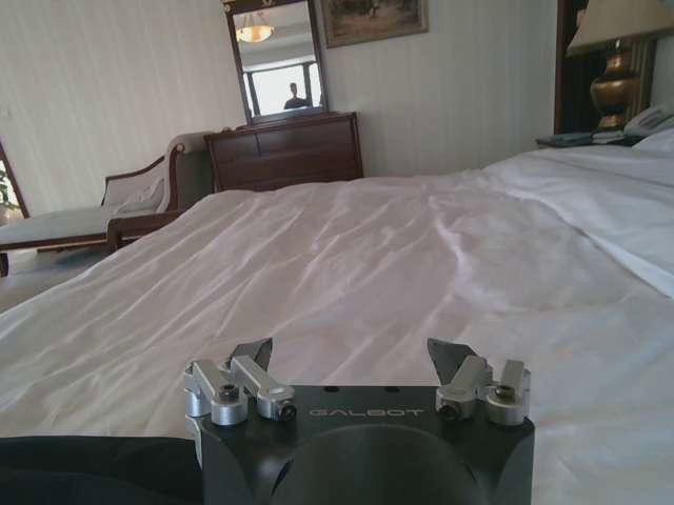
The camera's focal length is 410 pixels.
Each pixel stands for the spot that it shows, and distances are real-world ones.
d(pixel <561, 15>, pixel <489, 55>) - 53 cm
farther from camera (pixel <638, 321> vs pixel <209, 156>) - Pixel <209, 156>
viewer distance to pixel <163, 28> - 332 cm
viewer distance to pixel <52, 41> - 342 cm
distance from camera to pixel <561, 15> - 296 cm
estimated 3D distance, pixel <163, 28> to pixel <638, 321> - 384 cm
